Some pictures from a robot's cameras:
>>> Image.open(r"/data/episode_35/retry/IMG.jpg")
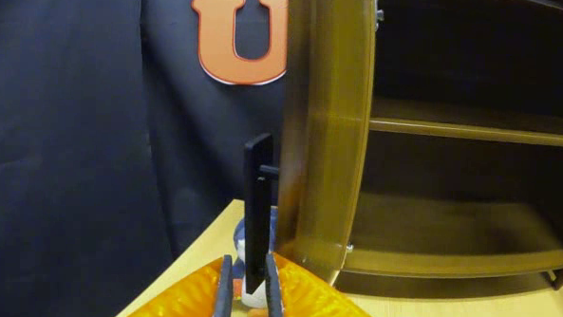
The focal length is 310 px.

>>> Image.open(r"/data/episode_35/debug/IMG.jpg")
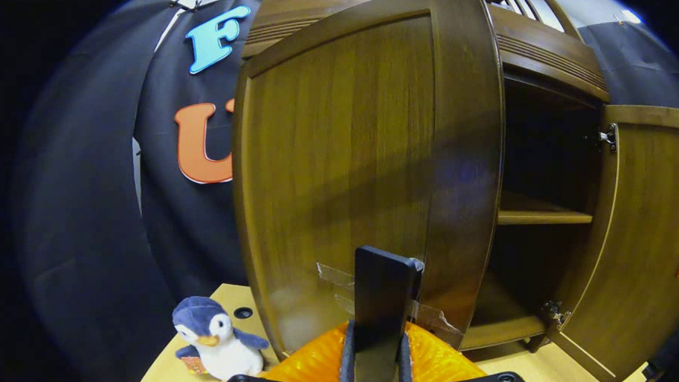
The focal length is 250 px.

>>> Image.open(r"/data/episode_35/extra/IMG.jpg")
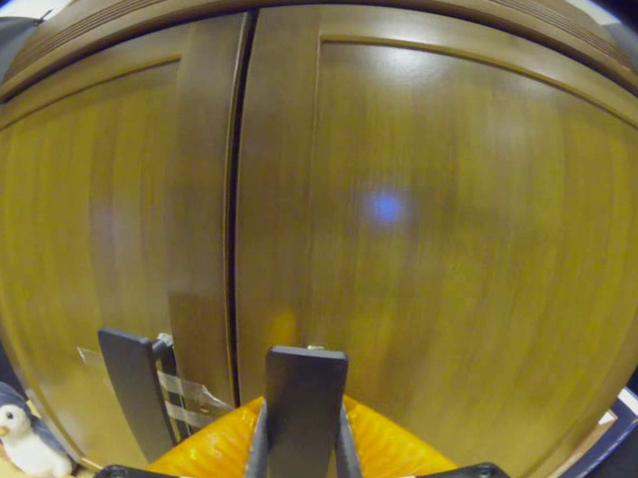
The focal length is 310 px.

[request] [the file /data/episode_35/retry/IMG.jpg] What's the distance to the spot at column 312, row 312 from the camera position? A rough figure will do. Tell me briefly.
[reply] The spot at column 312, row 312 sits about 4 in away.
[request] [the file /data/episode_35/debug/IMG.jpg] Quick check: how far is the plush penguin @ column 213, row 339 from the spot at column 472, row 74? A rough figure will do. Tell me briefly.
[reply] ~18 in
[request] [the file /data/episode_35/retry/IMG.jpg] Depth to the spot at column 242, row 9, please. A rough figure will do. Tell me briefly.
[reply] Depth: 27 in.
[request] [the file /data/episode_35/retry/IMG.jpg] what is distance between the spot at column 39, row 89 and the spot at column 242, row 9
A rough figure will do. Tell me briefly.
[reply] Best guess: 21 in.
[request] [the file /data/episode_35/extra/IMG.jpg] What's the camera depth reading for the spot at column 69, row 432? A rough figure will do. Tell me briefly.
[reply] 8 in.
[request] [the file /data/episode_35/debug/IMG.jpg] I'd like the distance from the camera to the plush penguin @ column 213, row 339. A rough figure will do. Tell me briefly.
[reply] It's 11 in away.
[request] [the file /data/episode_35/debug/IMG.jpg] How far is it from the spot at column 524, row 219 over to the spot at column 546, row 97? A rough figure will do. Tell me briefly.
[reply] Looks like 9 in.
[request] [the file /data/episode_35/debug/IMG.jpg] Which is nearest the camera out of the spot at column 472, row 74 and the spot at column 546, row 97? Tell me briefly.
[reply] The spot at column 472, row 74 is nearer the lens.
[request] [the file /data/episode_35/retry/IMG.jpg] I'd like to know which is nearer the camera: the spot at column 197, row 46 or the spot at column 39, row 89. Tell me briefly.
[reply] The spot at column 39, row 89 is closer to the camera.
